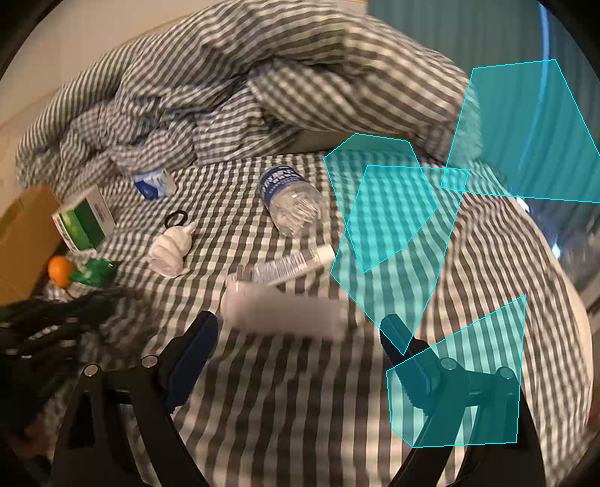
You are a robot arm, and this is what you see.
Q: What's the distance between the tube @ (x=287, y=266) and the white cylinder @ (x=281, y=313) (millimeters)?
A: 64
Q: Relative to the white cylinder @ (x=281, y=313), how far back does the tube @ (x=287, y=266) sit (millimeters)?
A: 55
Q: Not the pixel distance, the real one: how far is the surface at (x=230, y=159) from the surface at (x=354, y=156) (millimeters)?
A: 218
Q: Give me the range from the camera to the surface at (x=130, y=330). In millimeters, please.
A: 193
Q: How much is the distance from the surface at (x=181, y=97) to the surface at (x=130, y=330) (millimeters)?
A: 394
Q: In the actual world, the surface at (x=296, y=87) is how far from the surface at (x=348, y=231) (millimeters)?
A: 202
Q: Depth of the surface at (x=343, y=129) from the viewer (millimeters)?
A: 264
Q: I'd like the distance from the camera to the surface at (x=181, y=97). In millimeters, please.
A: 316
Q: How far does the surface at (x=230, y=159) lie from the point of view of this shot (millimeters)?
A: 384
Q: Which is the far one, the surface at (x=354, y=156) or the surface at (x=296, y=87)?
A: surface at (x=354, y=156)
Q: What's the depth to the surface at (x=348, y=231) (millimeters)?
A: 268
